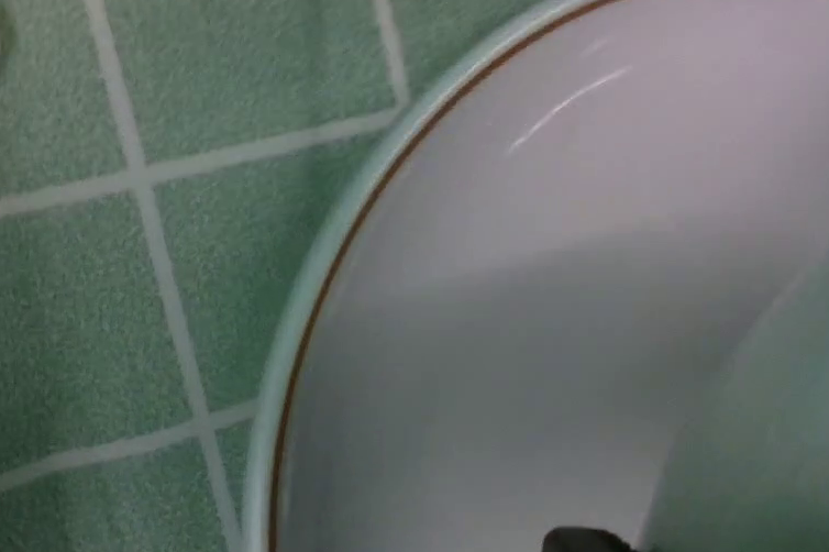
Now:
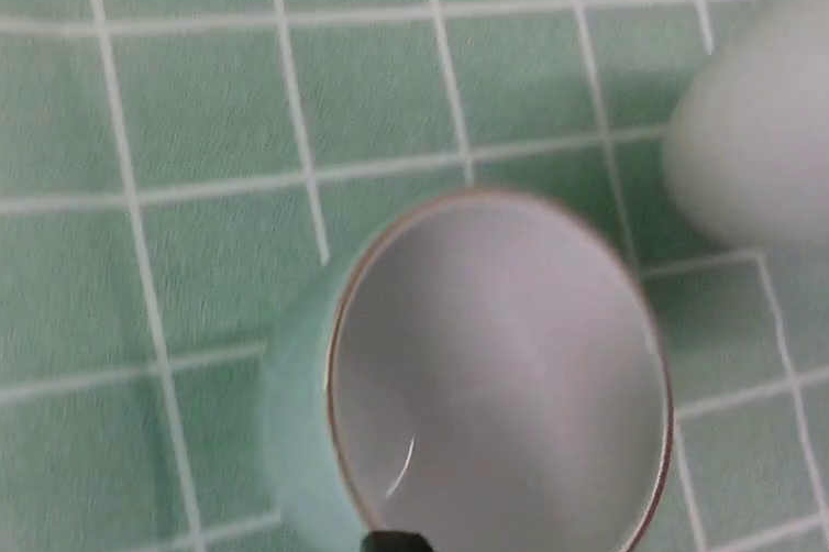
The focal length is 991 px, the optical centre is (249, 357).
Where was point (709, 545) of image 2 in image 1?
out of view
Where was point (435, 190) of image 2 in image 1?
out of view
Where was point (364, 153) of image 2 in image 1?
out of view
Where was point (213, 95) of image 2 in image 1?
out of view
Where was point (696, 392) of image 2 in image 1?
out of view
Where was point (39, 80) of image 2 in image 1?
out of view
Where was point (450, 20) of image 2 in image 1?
out of view
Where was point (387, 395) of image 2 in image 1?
out of view
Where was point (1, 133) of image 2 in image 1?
out of view
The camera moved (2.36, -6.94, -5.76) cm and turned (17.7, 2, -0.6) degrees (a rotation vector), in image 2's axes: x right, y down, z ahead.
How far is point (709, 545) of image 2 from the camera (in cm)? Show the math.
In image 1: out of view, so can't triangulate
Depth ≈ 28.0 cm
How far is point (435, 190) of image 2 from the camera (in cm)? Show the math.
In image 1: out of view, so can't triangulate
Depth ≈ 26.4 cm
